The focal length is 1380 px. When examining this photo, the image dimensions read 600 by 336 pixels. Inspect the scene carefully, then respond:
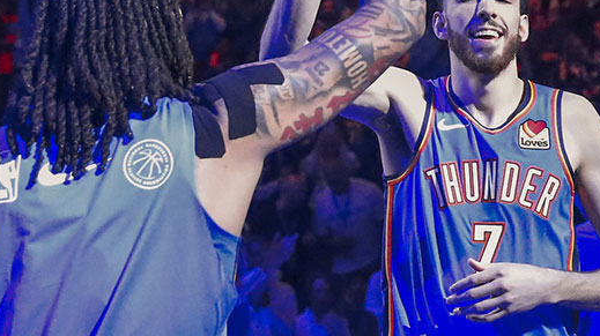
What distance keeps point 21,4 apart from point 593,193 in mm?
9633

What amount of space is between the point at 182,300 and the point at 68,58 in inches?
19.1

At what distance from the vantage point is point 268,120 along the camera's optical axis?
2509mm

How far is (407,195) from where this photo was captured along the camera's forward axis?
3.90 metres

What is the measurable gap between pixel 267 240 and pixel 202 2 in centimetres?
347

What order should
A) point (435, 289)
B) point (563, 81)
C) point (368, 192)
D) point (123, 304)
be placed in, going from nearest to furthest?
point (123, 304) → point (435, 289) → point (368, 192) → point (563, 81)

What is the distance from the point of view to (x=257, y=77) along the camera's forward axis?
2.53m

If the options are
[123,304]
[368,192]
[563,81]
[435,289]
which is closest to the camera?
[123,304]

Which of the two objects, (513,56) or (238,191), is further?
(513,56)

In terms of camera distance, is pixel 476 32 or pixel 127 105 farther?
pixel 476 32

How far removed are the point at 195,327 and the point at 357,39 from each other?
624 mm

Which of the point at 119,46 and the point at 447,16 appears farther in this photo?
the point at 447,16

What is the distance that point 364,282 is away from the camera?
876 centimetres

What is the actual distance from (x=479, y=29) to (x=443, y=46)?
808 centimetres

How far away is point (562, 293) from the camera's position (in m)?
3.55

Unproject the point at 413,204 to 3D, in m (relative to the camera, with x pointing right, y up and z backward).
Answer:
(0.32, -0.10, -3.87)

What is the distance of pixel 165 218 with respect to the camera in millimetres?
2391

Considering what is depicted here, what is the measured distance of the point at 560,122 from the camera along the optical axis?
13.0ft

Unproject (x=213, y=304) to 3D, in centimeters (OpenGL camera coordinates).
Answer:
(-15, -24, -242)

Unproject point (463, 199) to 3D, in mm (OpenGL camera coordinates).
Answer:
(455, -87, -3838)

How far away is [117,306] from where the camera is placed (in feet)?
7.76

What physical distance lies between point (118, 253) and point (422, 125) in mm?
1747

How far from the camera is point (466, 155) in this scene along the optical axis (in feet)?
12.8
